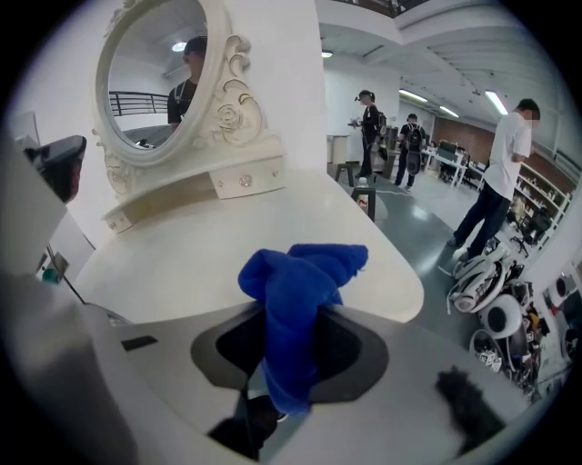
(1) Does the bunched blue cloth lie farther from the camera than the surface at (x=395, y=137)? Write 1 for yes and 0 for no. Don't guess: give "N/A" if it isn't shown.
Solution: 0
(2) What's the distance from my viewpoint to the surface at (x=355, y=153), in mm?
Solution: 2962 mm
